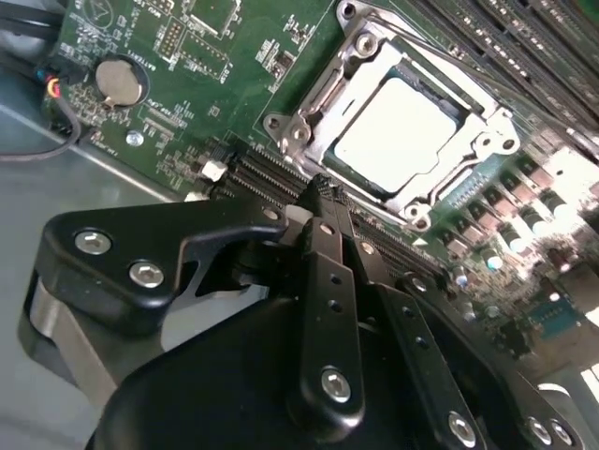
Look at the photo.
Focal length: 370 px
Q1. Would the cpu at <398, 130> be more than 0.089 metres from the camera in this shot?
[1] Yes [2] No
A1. [1] Yes

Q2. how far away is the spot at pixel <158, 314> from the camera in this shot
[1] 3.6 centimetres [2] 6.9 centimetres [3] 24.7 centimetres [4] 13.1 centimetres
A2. [2] 6.9 centimetres

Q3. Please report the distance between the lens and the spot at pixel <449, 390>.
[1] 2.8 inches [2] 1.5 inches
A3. [1] 2.8 inches

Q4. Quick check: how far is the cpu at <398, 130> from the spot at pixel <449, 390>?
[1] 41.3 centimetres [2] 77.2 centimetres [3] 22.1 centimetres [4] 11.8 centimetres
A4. [4] 11.8 centimetres

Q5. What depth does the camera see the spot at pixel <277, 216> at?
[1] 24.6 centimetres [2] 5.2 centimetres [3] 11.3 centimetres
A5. [3] 11.3 centimetres

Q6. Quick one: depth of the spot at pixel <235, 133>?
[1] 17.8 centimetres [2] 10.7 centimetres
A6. [1] 17.8 centimetres

